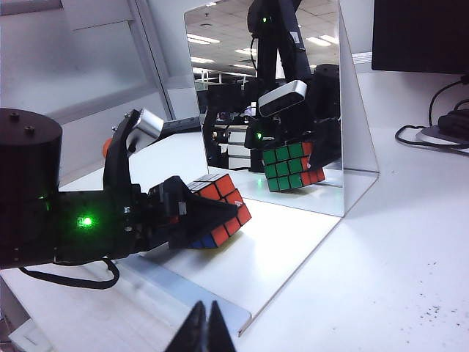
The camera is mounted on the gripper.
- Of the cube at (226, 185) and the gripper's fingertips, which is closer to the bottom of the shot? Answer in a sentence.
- The gripper's fingertips are nearer the bottom of the shot than the cube at (226, 185).
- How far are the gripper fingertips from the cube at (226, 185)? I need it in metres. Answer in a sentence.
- Measured from the fingertips, the cube at (226, 185) is 0.243 metres away.
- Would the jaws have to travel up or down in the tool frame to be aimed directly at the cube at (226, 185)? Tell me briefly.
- The gripper should go down.
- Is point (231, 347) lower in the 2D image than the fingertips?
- Yes.
